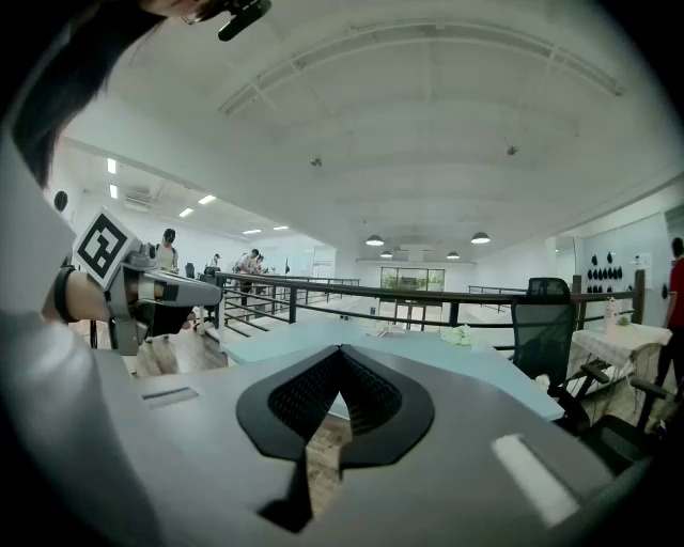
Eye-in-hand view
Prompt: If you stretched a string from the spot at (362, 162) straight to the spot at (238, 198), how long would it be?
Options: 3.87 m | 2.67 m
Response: 2.67 m

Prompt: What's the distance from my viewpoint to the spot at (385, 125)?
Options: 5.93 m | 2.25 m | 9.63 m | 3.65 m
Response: 2.25 m

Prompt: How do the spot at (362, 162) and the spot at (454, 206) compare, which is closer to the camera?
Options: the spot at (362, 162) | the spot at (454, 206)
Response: the spot at (362, 162)

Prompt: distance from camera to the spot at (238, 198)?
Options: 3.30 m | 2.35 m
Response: 2.35 m

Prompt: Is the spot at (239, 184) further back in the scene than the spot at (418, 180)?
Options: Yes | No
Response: No

